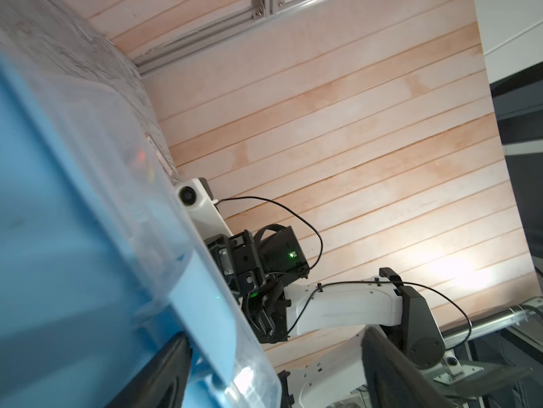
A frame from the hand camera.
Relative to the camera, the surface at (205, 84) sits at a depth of 26.3 in.
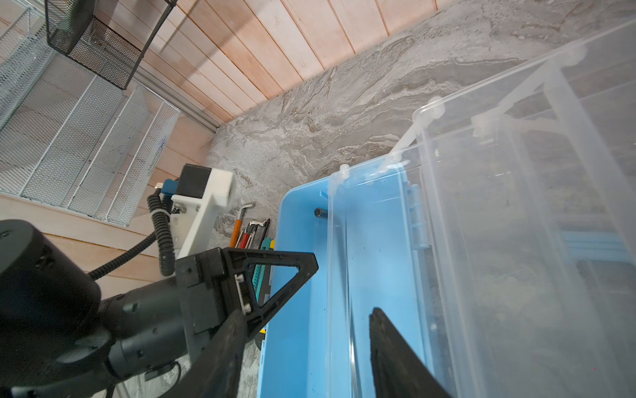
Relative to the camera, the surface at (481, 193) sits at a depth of 8.4 in.
